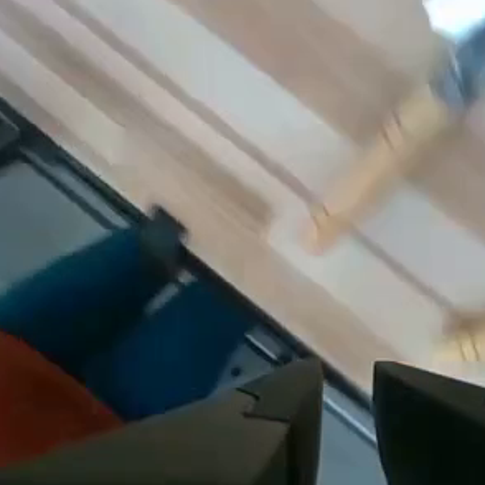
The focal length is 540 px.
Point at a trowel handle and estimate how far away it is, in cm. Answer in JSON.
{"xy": [423, 116], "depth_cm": 19.5}
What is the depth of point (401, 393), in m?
0.09
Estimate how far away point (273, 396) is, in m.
0.07
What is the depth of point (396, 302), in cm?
26.4
